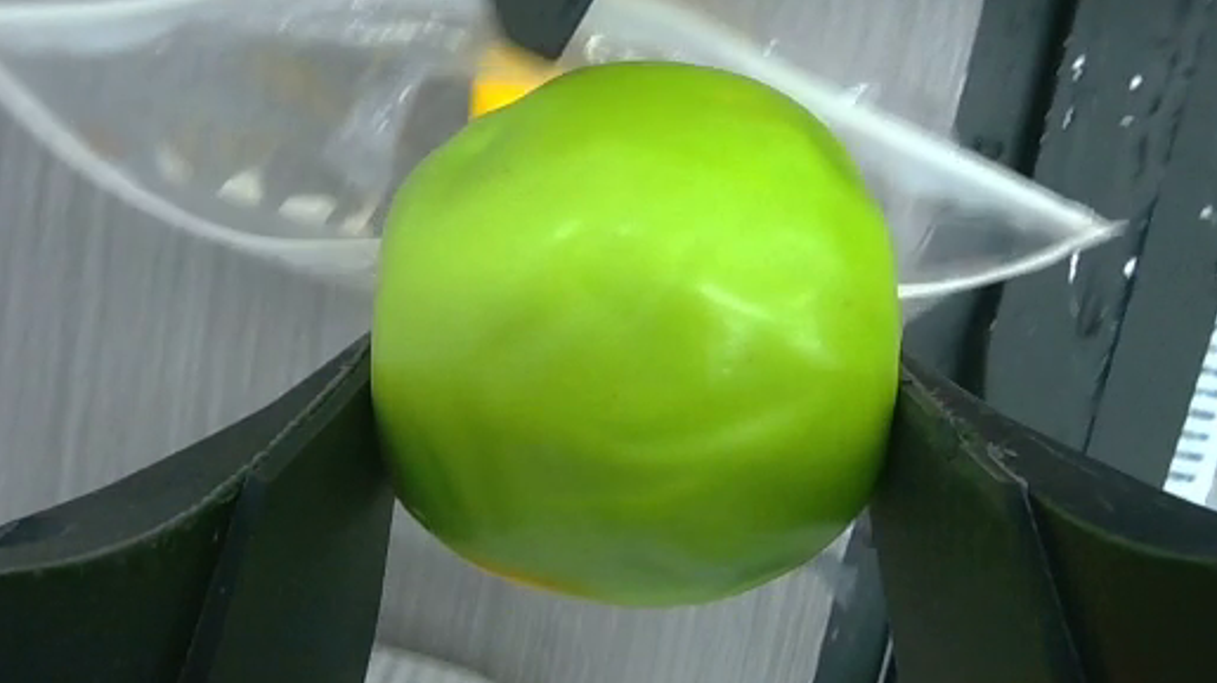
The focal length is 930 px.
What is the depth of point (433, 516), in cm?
12.2
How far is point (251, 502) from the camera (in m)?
0.086
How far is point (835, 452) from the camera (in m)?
0.115
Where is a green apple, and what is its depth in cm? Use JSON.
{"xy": [639, 308], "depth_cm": 10.5}
